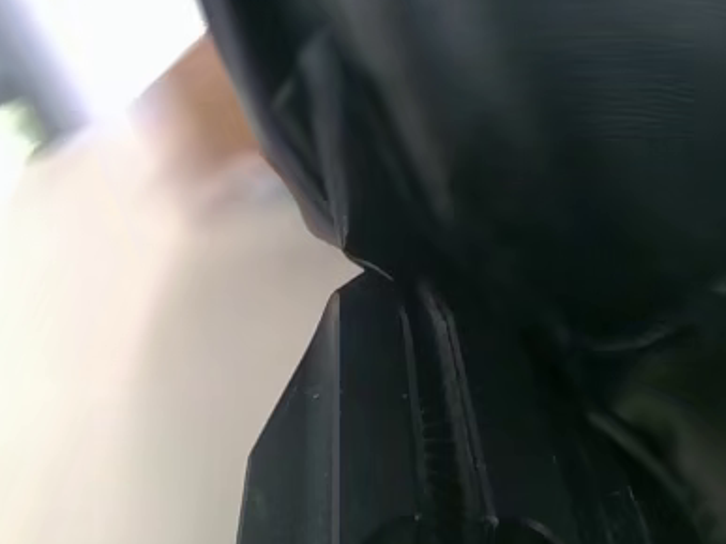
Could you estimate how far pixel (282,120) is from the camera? approximately 9.3 centimeters
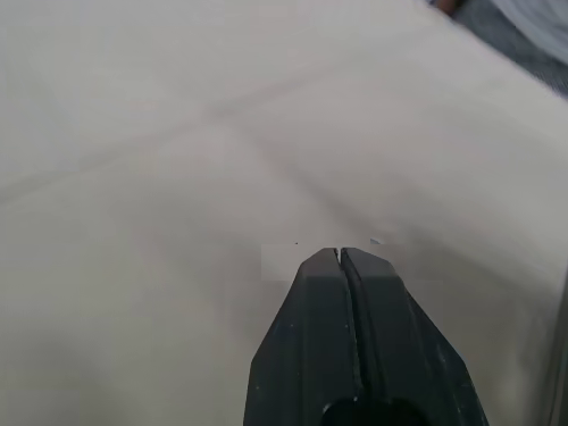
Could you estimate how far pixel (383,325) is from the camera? approximately 6.5 centimeters
